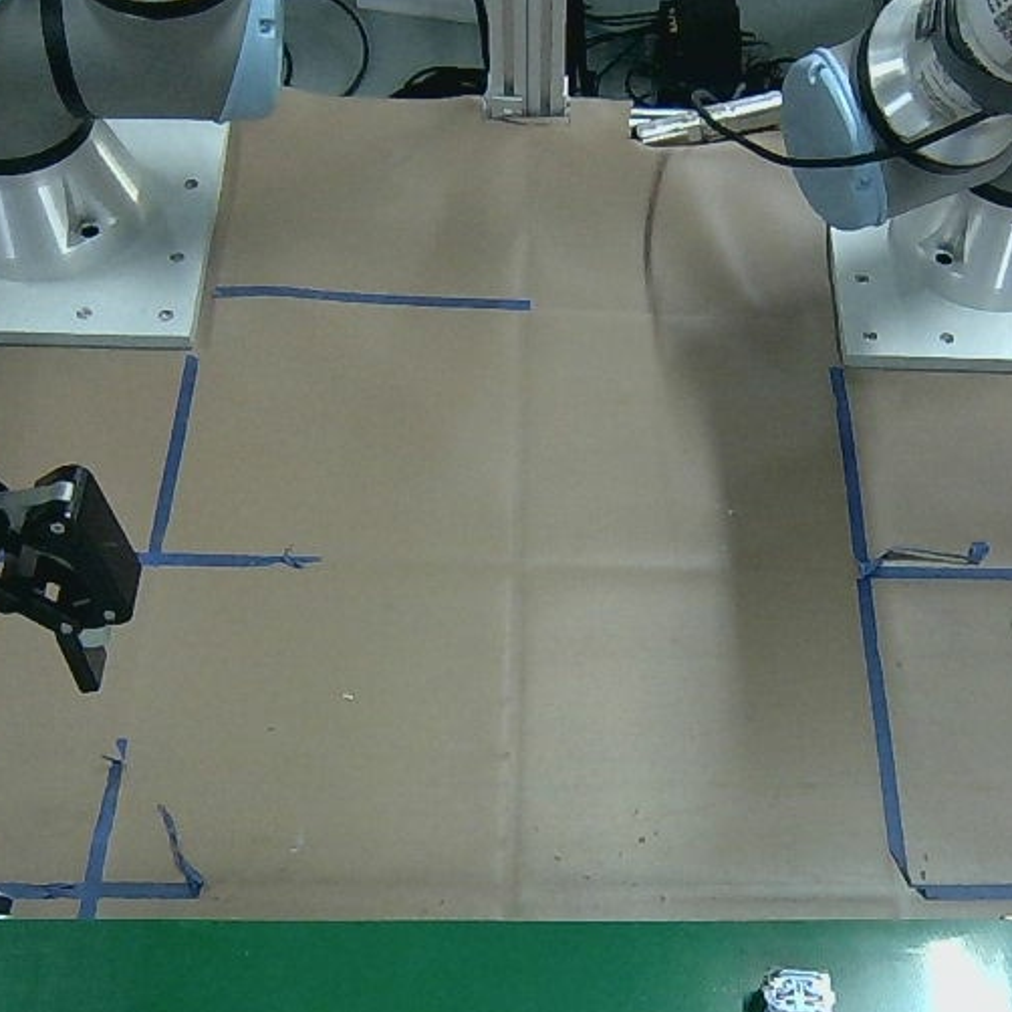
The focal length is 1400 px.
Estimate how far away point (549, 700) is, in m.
0.92
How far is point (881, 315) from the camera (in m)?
1.09
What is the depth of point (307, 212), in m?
1.14
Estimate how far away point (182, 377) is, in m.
1.04
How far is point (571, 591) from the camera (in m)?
0.96
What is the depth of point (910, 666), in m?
0.95
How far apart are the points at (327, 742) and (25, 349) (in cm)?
40.9
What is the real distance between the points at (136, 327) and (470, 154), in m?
0.32
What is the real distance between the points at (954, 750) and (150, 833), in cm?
51.2
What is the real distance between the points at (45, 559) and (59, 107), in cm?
56.4
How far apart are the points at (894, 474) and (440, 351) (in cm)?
35.4
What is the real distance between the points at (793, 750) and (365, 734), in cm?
27.6
